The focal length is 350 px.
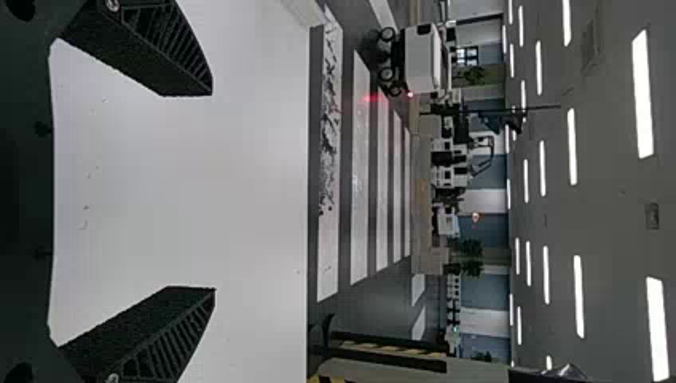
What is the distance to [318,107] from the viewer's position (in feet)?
8.314

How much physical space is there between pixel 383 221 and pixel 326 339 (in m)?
2.071

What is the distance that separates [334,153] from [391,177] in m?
2.171

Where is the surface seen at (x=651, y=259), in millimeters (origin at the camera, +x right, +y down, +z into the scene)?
(2950, 665, 3291)

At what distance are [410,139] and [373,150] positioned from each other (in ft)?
9.096

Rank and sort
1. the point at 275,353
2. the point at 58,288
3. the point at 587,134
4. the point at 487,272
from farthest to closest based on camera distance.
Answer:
1. the point at 487,272
2. the point at 587,134
3. the point at 275,353
4. the point at 58,288

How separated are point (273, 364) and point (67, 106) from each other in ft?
1.382

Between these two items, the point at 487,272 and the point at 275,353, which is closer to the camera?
the point at 275,353

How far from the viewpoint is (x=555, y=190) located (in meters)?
6.835

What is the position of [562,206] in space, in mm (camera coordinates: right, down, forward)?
(4078, 311, 6419)

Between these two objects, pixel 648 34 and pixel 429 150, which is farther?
pixel 429 150

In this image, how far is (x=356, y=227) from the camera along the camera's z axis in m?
3.356

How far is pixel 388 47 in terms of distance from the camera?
4740 mm

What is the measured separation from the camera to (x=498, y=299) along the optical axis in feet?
43.642

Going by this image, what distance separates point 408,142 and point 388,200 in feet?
6.870

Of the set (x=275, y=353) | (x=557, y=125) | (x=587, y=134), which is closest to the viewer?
(x=275, y=353)

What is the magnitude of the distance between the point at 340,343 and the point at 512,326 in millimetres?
12115

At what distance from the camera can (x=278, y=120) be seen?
21.26 inches

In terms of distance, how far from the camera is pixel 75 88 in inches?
10.34

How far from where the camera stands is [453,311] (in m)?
13.749

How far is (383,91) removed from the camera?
450.6cm

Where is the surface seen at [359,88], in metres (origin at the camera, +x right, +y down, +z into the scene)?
(0.164, -1.034, 3.531)
